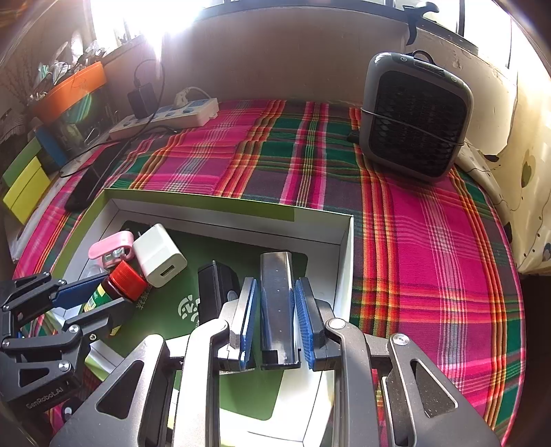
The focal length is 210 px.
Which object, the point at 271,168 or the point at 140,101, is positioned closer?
the point at 271,168

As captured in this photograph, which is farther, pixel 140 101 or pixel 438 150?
pixel 140 101

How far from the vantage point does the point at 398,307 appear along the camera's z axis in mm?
123

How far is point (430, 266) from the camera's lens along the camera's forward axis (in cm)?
13.8

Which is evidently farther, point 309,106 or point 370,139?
point 309,106

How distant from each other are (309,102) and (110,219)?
356mm

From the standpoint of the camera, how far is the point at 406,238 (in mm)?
154

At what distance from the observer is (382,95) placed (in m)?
0.151

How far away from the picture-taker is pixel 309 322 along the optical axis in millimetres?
79

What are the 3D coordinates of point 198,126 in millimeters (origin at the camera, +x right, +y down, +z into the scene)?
(-122, -168, 297)

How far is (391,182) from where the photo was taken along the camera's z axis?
195 millimetres

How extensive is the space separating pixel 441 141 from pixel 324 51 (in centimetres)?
24.8

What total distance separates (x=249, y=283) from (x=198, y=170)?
0.539ft

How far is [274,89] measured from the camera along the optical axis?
0.330 meters

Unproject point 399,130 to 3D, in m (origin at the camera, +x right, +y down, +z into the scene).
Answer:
(0.124, -0.099, 0.166)

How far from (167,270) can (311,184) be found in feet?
0.484

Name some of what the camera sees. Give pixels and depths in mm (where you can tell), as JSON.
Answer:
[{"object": "grey fan heater", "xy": [415, 117], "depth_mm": 147}, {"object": "pink clip", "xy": [112, 246], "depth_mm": 138}, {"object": "white charger plug", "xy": [159, 254], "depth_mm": 133}, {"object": "black phone", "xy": [90, 186]}, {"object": "power strip", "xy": [165, 119], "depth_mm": 292}, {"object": "brown pill bottle", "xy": [119, 280], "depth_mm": 113}]

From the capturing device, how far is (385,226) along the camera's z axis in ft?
0.538
